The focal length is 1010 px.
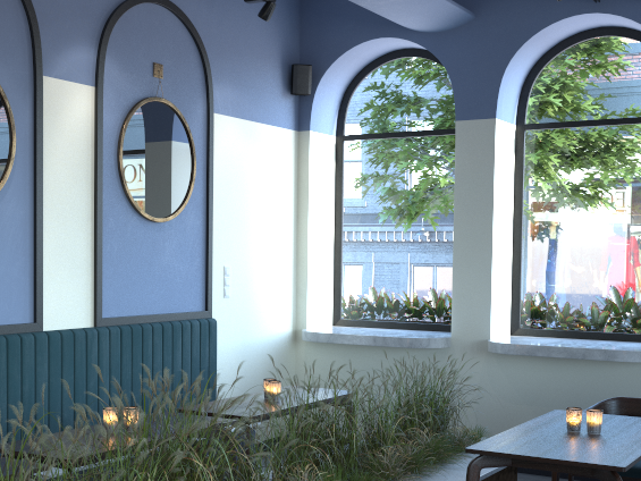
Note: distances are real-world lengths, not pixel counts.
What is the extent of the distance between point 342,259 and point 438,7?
2479 mm

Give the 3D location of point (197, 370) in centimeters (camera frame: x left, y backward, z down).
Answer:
(89, -723, 94)

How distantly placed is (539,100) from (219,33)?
258 centimetres

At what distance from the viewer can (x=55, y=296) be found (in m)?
6.05

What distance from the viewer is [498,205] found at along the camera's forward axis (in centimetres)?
793

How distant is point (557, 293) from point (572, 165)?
1.00 meters

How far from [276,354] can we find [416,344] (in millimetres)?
1244

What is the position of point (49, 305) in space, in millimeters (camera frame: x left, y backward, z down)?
(1646, -6000, 394)

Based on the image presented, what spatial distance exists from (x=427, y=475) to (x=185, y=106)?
10.9 ft

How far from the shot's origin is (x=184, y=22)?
23.6 ft

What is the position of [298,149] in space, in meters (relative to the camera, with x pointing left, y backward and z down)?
(0.19, -8.65, -0.77)

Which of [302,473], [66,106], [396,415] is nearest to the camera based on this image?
[302,473]

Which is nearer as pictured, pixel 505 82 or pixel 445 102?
pixel 505 82

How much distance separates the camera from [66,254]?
20.1 feet

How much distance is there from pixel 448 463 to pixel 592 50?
3894mm

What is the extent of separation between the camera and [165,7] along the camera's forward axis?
701 cm

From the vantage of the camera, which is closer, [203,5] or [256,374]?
[203,5]

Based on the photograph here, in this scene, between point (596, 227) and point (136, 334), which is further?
point (596, 227)

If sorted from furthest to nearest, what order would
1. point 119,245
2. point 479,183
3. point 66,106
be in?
point 479,183 → point 119,245 → point 66,106

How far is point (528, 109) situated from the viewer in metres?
8.23

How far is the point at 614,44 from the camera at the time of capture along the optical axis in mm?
7926

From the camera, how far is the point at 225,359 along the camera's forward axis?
25.2 ft

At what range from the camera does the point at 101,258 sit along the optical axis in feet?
21.0
